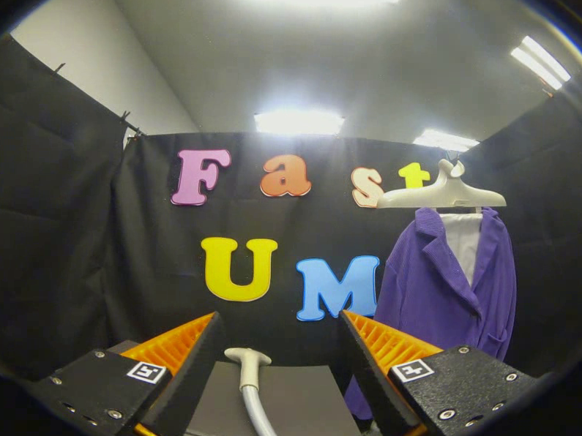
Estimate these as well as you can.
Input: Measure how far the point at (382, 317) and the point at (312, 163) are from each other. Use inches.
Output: 34.0 inches
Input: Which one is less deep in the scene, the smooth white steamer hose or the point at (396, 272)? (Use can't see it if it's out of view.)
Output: the smooth white steamer hose
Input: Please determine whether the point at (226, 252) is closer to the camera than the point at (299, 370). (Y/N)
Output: N
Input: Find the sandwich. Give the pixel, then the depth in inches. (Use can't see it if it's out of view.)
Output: can't see it
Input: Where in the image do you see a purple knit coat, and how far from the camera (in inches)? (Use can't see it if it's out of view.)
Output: (448, 283), 15.0 inches
